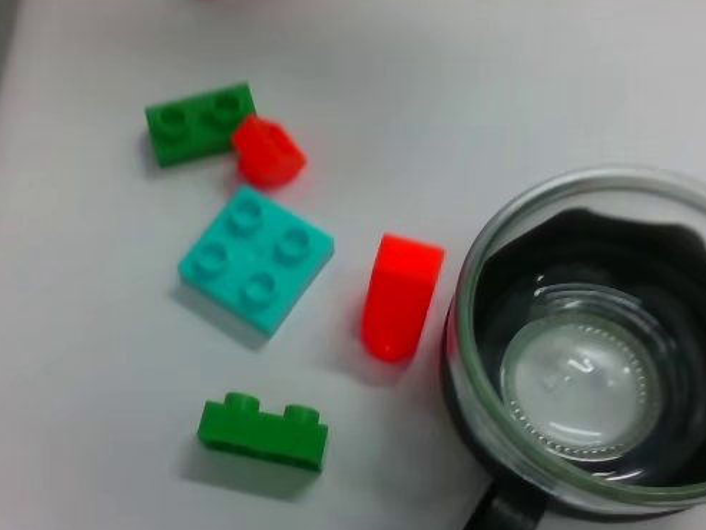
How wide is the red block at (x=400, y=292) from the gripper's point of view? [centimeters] Something like 1.6 cm.
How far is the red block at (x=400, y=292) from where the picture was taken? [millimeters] Estimated at 214 mm.
